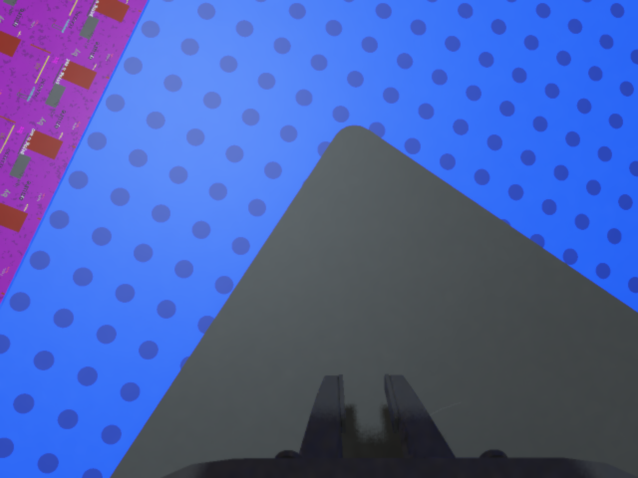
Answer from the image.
The spot at column 233, row 312 and the spot at column 612, row 162: which of them is farther from the lens? Answer: spot at column 612, row 162
Which is more close to camera, the spot at column 83, row 128 or the spot at column 483, row 383? Answer: spot at column 483, row 383
Okay, the spot at column 94, row 90 versus the spot at column 219, row 3: which one's closer to the camera? Answer: spot at column 219, row 3
